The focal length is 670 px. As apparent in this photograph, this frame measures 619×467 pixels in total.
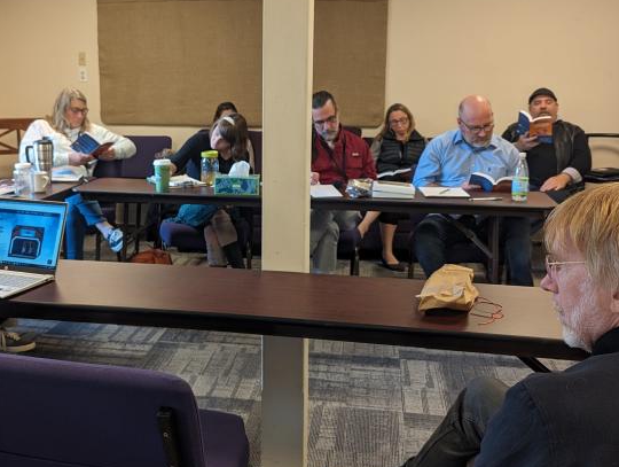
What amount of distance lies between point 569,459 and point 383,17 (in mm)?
5262

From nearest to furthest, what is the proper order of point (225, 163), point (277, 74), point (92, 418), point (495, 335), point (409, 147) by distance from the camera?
point (92, 418) < point (495, 335) < point (277, 74) < point (225, 163) < point (409, 147)

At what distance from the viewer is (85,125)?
4.49 m

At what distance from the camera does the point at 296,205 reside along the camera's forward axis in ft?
6.97

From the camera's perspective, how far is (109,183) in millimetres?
4008

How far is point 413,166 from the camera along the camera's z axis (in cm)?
532

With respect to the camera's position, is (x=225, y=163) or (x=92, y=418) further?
(x=225, y=163)

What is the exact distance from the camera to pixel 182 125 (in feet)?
19.9

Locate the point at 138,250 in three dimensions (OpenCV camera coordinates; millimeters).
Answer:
(-1257, 126, 4834)

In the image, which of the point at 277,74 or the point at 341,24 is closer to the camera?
the point at 277,74

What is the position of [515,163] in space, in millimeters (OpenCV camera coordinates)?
(1195, -415, 4110)

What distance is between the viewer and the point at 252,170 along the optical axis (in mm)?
4568

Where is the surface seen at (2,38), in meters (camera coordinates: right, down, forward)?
(-2.89, -1.84, 6.04)

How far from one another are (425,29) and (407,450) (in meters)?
4.12

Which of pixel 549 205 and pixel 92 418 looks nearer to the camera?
pixel 92 418

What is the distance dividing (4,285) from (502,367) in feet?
7.70

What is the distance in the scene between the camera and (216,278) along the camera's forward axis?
2052 millimetres

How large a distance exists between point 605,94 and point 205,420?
507 cm

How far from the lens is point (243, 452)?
1.61 metres

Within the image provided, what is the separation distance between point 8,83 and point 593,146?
5223 mm

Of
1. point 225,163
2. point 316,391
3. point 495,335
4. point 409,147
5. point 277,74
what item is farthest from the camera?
point 409,147

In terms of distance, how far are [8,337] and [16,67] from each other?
149 inches

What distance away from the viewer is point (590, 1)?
5581mm
